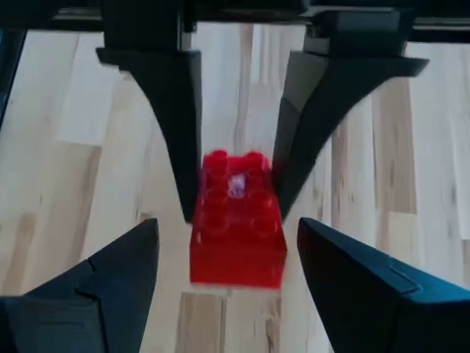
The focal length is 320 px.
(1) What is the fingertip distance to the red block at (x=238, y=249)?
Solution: Around 1.2cm.
